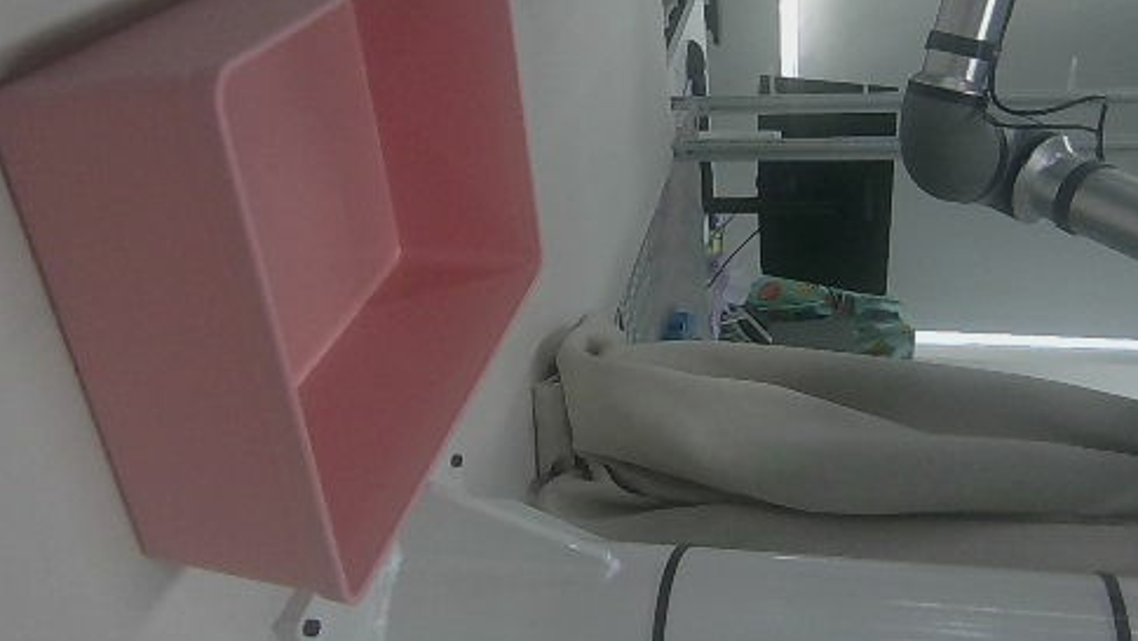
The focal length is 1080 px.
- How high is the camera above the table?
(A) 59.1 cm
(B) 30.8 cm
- (B) 30.8 cm
